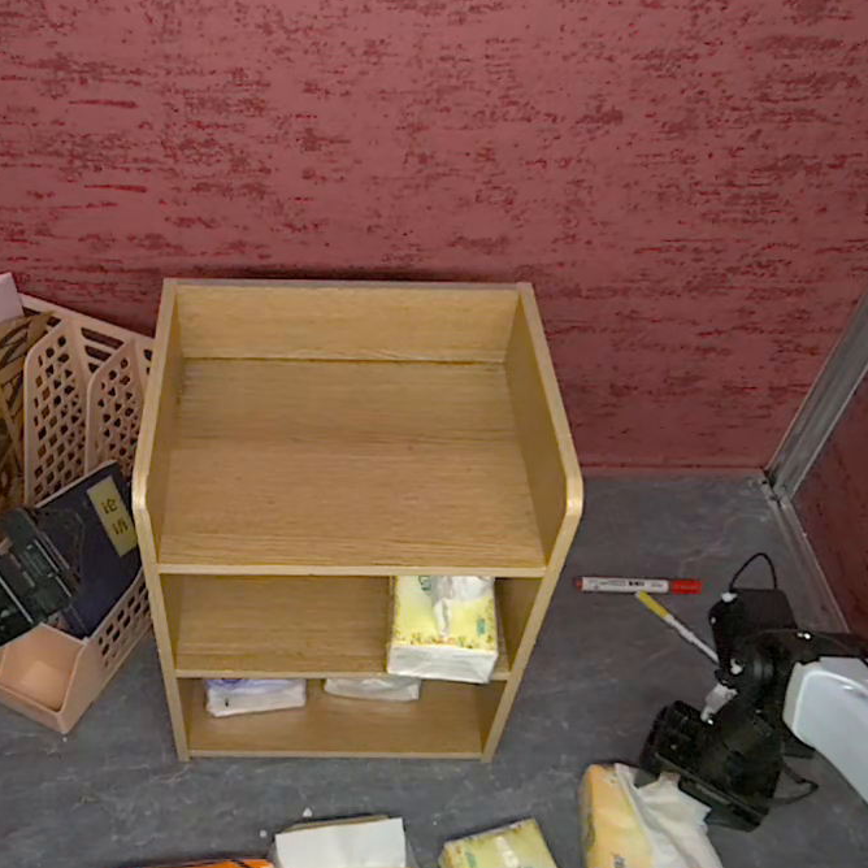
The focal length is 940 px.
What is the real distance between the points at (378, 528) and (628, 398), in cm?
58.9
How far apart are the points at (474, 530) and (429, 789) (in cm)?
33.2
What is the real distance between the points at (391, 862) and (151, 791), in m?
0.26
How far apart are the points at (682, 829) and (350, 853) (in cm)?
30.8
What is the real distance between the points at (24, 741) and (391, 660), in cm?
41.6
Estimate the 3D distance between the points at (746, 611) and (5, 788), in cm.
70.9
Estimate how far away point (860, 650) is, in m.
0.65
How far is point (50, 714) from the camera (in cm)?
96.1
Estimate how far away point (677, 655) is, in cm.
106.7
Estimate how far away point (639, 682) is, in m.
1.04
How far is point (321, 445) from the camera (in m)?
0.81
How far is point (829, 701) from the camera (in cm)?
61.0
